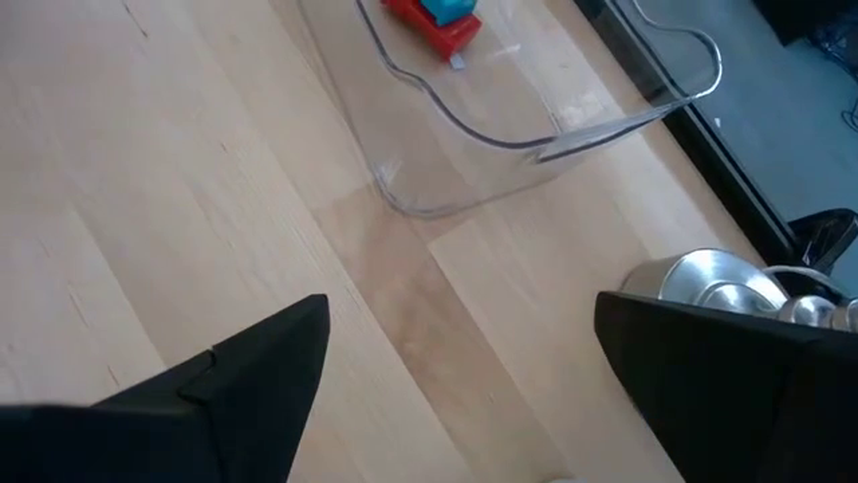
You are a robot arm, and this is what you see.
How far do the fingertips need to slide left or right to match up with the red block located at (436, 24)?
Left 0.005 metres.
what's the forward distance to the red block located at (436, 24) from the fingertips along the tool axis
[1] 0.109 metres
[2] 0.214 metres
2
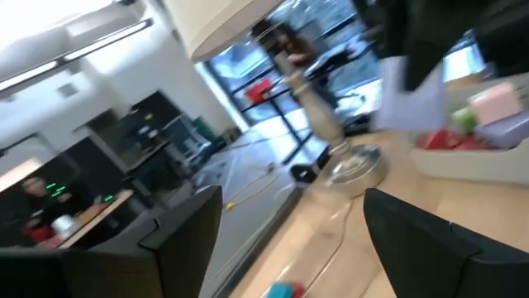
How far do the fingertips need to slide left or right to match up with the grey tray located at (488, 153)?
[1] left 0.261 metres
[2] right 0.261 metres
2
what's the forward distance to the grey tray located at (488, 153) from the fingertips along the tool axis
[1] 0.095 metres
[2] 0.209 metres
2
